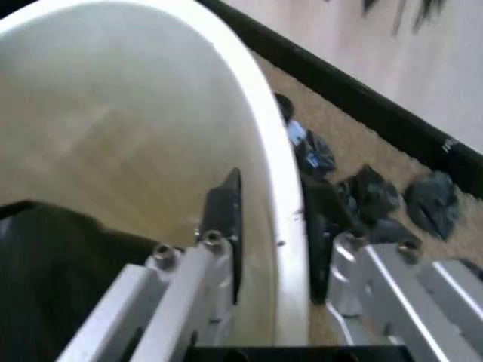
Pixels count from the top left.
Query: How wide do my fingers need to spread to hold the garbage bag at 430,197?
A) 6.6 centimeters
B) 20.9 centimeters
C) 3.7 centimeters
D) 11.7 centimeters
Result: A) 6.6 centimeters
Query: Quick check: how far is the trash bin at 134,101 from the garbage bag at 430,197?
A) 291.9 centimeters
B) 147.6 centimeters
C) 74.6 centimeters
D) 37.7 centimeters
Result: D) 37.7 centimeters
Query: Okay, the trash bin versus the garbage bag at 430,197: which one's closer to the camera?
A) the garbage bag
B) the trash bin
Result: B) the trash bin
